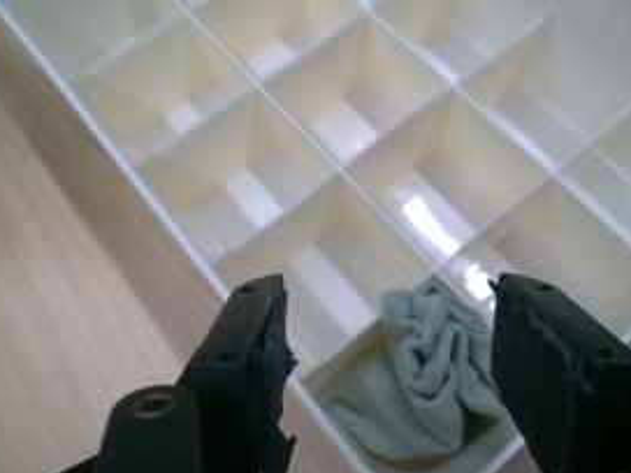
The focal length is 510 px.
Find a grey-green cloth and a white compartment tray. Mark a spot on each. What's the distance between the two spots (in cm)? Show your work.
Grey-green cloth: at (425, 365), depth ≈ 17.0 cm
White compartment tray: at (267, 121), depth ≈ 24.4 cm
Difference in the image plane ≈ 12.3 cm
Depth difference = 24.4 − 17.0 = 7.4 cm
Total distance = √(difference in the image plane² + depth difference²) = √(12.3² + 7.4²) = 14.4 cm
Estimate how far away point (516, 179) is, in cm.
22.5
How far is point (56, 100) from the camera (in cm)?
28.5
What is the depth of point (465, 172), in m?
0.253
